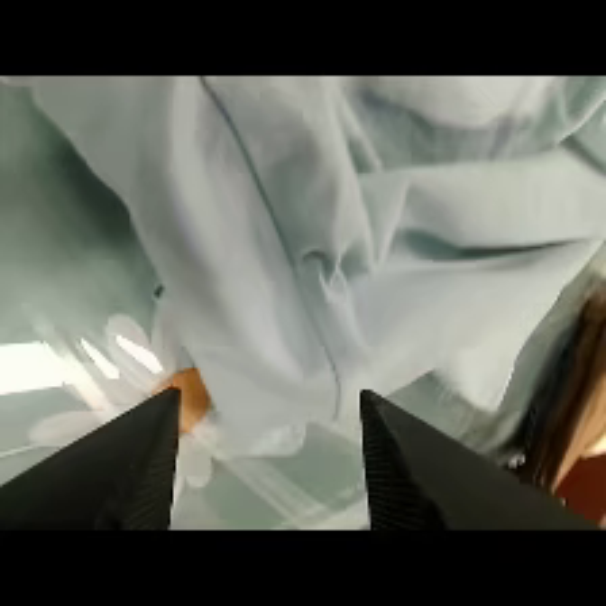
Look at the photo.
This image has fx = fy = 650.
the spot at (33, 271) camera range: 18.1 centimeters
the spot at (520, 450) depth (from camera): 77.7 centimeters
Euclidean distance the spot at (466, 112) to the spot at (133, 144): 19.5 centimeters
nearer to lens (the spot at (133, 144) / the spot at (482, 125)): the spot at (133, 144)
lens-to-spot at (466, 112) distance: 32.0 centimeters
